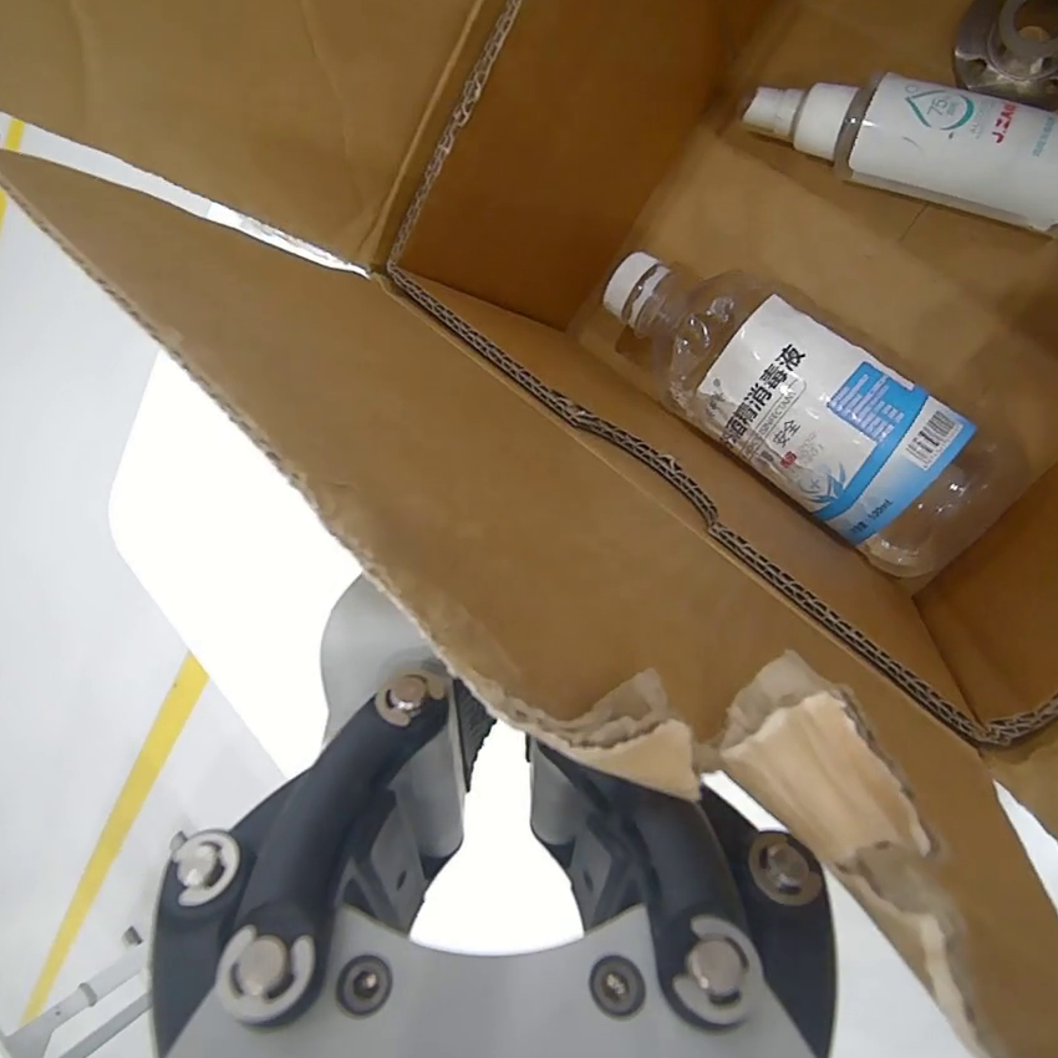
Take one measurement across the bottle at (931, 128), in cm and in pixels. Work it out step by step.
Real size: about 3.9 cm
Edges: (913, 195), (943, 86)
Size in pixels = sqrt((943 - 913)^2 + (195 - 86)^2) = 113 px
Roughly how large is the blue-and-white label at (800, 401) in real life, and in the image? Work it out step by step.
Real size: about 9.0 cm
Edges: (727, 347), (922, 491)
Size in pixels = sqrt((922 - 727)^2 + (491 - 347)^2) = 242 px
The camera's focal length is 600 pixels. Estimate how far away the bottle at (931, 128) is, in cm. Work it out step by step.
Distance from the camera = focal length * real size / size in pixels = 600 * 3.9 / 113 = 20.7 cm
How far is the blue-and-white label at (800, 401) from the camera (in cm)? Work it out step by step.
Distance from the camera = focal length * real size / size in pixels = 600 * 9.0 / 242 = 22.3 cm
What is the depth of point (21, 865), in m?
2.404
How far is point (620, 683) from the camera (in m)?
0.093
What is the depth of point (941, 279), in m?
0.246
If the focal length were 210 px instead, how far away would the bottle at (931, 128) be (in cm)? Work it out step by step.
Distance from the camera = focal length * real size / size in pixels = 210 * 3.9 / 113 = 7.2 cm
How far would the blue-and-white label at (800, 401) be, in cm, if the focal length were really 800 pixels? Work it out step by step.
Distance from the camera = focal length * real size / size in pixels = 800 * 9.0 / 242 = 29.8 cm
